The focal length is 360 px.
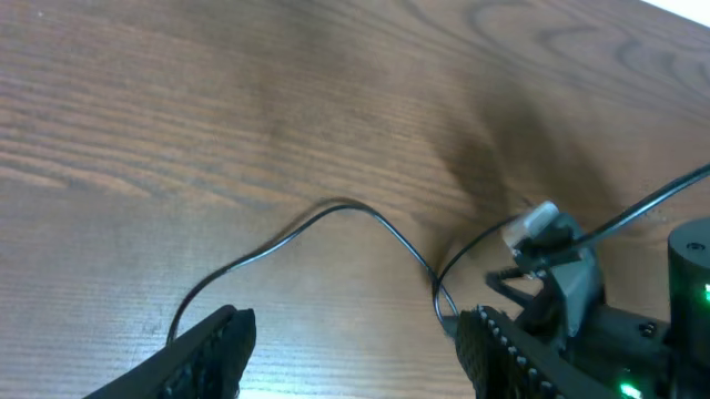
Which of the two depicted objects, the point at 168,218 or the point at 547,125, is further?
the point at 547,125

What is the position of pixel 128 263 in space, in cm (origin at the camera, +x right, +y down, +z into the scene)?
(-18.8, 5.2, 29.2)

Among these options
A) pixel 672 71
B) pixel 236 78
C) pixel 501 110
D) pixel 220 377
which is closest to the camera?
pixel 220 377

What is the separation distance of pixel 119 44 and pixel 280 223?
0.201 metres

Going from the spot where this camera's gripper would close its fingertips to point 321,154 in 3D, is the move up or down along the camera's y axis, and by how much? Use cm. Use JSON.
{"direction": "up", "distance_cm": 7.7}

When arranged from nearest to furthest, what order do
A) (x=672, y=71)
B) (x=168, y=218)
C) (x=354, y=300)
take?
(x=168, y=218)
(x=354, y=300)
(x=672, y=71)

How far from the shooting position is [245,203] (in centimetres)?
32.3

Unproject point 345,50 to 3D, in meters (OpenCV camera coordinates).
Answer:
(-0.012, -0.150, 0.362)

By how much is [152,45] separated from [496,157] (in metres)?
0.361

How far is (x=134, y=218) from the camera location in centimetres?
29.5

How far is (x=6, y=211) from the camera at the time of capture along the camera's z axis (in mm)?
269

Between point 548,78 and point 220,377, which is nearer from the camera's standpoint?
point 220,377

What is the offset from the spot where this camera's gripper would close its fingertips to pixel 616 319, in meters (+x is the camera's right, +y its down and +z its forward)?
(0.172, 0.046, 0.142)

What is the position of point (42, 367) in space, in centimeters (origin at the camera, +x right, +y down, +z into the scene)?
(-23.9, 12.7, 27.1)

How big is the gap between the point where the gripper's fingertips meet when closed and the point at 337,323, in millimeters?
263

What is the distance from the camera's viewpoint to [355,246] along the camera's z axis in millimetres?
353

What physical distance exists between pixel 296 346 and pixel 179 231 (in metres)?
0.147

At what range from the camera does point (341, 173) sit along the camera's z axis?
0.352 m

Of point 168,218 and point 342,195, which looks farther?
point 342,195

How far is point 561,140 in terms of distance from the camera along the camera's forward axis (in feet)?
1.458

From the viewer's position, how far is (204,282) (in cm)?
30.9

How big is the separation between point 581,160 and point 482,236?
7.10 inches

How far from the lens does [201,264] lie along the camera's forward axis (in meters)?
0.309

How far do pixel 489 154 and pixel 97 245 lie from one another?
1.278ft

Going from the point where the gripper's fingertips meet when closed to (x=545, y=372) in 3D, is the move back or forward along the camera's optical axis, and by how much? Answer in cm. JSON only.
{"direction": "back", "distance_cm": 3.3}

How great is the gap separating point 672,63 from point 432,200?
45.1 centimetres

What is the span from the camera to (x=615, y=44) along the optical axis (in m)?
0.485
